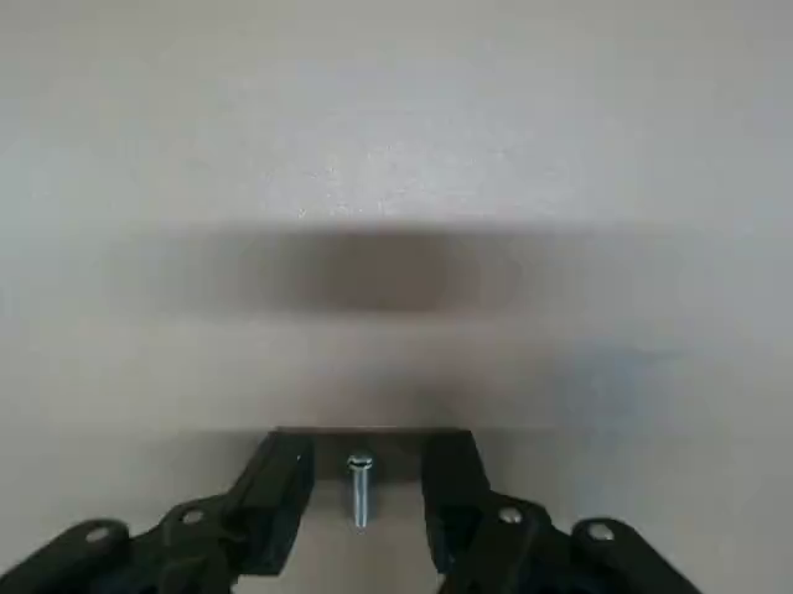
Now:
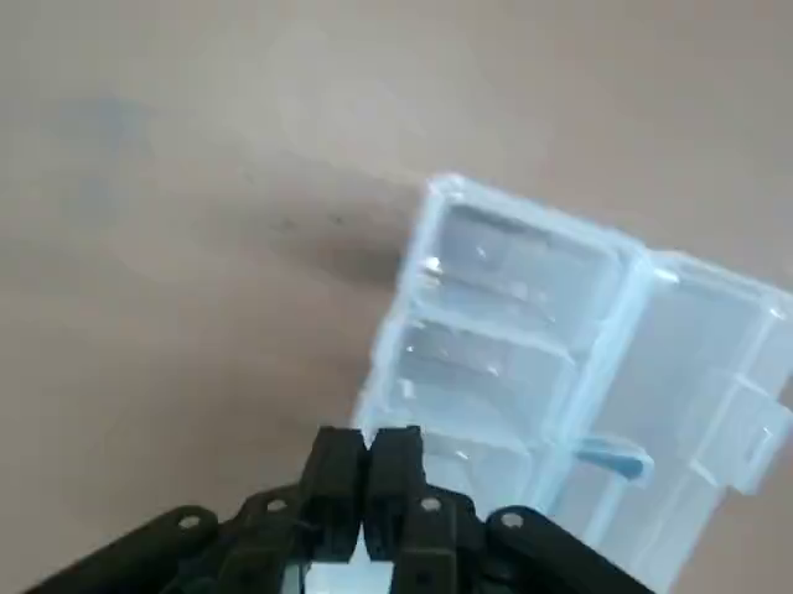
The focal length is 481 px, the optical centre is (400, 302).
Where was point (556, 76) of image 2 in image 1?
out of view
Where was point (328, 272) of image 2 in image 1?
out of view
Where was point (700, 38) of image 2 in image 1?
out of view
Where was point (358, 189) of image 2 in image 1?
out of view
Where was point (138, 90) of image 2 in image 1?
[671, 335]
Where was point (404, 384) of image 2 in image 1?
out of view
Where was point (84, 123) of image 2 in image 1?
[583, 414]
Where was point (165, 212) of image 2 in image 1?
[735, 518]
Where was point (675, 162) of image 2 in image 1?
out of view
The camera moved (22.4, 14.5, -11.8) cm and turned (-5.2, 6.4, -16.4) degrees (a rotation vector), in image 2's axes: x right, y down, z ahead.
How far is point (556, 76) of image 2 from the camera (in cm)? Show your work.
Match in image 1: out of view, so can't triangulate
Estimated depth ~ 29.0 cm
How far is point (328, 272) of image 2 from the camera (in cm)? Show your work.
Match in image 1: out of view, so can't triangulate
Estimated depth ~ 31.7 cm
